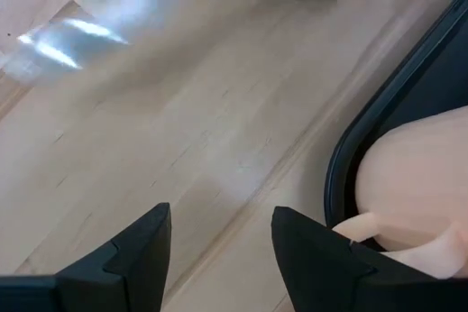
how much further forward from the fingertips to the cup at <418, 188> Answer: I'd say 1.9 cm.
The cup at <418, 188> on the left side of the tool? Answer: No.
